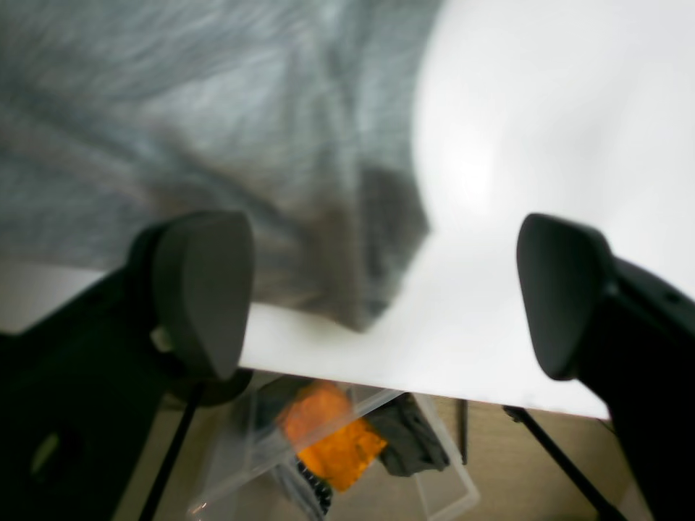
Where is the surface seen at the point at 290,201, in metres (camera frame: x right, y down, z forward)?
(-0.021, -0.022, 0.152)

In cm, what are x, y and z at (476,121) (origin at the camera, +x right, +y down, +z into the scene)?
(5.1, -5.5, 15.3)

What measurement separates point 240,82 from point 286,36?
0.022 meters

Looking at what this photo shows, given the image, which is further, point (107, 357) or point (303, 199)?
point (303, 199)

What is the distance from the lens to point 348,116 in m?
0.145

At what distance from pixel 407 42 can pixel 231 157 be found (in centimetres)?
7.6

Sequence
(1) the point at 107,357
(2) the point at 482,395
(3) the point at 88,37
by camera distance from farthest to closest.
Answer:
(2) the point at 482,395, (3) the point at 88,37, (1) the point at 107,357

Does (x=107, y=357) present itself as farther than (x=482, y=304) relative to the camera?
No

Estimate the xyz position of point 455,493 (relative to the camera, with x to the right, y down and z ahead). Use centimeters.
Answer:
(23.6, 50.6, 84.1)

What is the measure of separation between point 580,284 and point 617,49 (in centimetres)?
13.9

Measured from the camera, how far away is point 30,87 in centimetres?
13.3

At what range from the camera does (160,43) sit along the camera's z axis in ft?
0.437

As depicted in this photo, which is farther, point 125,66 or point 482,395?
point 482,395

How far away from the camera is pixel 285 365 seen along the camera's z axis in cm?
17.0

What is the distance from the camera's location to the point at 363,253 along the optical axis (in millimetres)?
161

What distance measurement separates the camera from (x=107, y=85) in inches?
5.32

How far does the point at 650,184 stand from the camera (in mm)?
171

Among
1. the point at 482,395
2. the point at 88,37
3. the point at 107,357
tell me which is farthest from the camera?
the point at 482,395

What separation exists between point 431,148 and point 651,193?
0.363ft

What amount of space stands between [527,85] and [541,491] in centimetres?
139.0

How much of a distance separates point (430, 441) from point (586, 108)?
2.643 ft

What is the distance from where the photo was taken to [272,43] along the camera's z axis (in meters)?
0.136

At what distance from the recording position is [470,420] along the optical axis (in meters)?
1.058
